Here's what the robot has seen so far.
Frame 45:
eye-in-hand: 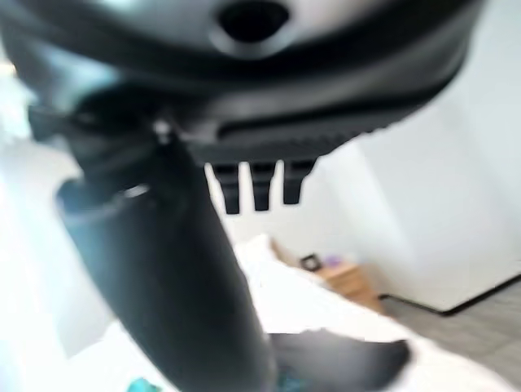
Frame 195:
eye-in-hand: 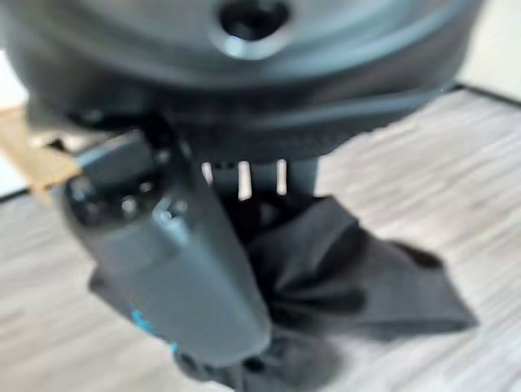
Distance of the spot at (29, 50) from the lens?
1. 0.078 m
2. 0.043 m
2
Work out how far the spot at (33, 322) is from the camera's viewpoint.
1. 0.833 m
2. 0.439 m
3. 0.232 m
1
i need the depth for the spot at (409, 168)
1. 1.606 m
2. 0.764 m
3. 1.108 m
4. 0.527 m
3
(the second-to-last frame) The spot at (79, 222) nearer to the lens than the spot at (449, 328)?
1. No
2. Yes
2
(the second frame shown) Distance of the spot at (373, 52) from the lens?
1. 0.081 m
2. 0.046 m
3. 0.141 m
2
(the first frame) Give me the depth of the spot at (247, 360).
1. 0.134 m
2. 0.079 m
2
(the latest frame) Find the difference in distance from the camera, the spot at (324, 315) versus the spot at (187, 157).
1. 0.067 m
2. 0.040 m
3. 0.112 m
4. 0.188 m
2
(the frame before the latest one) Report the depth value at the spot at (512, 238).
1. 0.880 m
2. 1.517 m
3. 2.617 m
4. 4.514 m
2
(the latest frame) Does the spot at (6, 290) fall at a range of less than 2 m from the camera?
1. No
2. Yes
2
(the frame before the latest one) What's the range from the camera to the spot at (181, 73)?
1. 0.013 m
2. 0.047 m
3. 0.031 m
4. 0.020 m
2
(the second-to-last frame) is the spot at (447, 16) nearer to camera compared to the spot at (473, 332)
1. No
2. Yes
2
